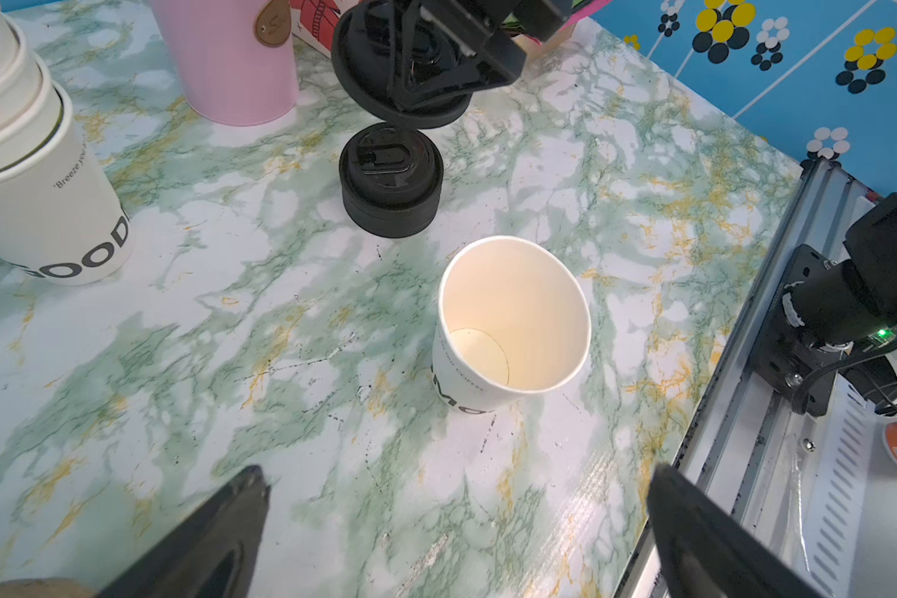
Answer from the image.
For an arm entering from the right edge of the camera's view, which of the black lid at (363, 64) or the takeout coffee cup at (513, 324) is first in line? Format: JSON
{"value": "the takeout coffee cup"}
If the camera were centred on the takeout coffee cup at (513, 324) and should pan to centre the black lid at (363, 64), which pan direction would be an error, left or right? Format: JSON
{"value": "right"}
